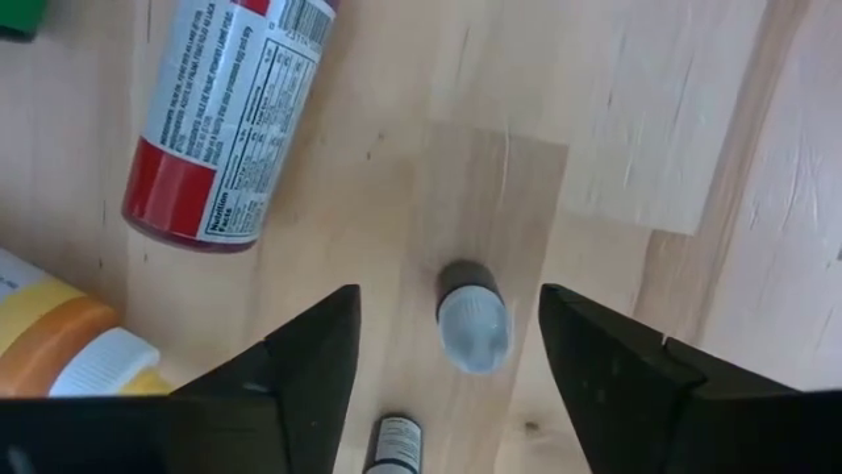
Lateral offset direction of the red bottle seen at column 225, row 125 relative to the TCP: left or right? For the red bottle seen at column 225, row 125, it's left.
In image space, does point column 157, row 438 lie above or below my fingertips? Point column 157, row 438 appears below the fingertips in the photo.
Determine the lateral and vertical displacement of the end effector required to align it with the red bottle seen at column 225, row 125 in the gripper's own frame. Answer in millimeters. Move the gripper 55 mm left and 45 mm up.
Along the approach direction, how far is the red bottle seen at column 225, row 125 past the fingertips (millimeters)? Still 6 mm.
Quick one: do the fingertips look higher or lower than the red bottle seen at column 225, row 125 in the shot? The fingertips are lower in the shot.
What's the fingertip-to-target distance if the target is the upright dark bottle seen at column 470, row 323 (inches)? 0.4 in.
